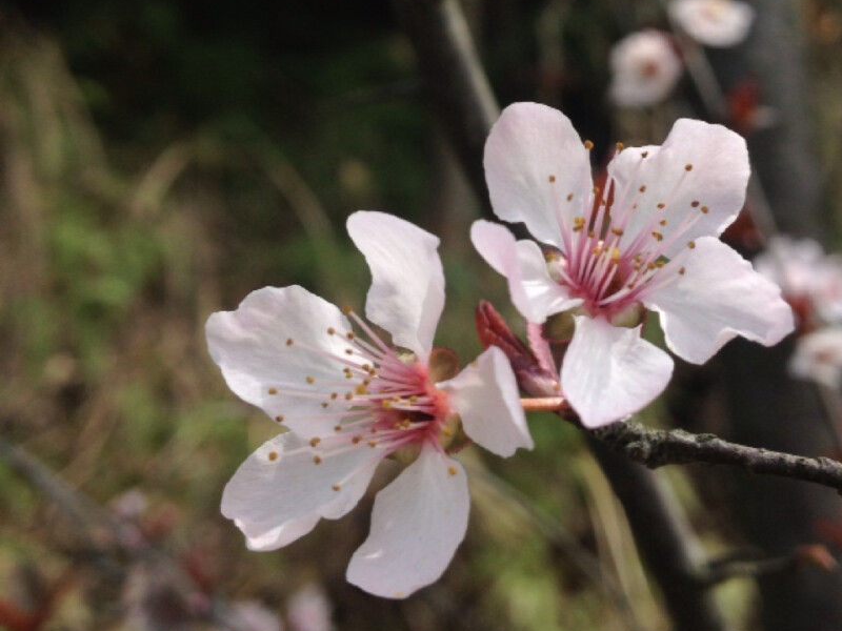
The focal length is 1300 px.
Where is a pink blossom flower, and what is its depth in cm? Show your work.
Pixel: (364, 411)
Opposite edges: (349, 218), (383, 593)
Apparent span = sqrt((383 - 349)^2 + (593 - 218)^2) = 377 px
Physical span: about 2.7 cm
Depth = focal length * physical span / apparent span = 1300 * 2.7 / 377 = 9.3 cm
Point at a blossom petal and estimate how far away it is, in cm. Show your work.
Pixel: (284, 355)
Opposite edges: (238, 307), (337, 419)
Apparent span = sqrt((337 - 238)^2 + (419 - 307)^2) = 149 px
Physical span: about 1.1 cm
Depth = focal length * physical span / apparent span = 1300 * 1.1 / 149 = 9.6 cm
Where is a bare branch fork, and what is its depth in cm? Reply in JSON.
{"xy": [765, 463], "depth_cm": 7.9}
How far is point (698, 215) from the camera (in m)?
0.092
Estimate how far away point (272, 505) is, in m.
0.090
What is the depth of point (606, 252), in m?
0.096
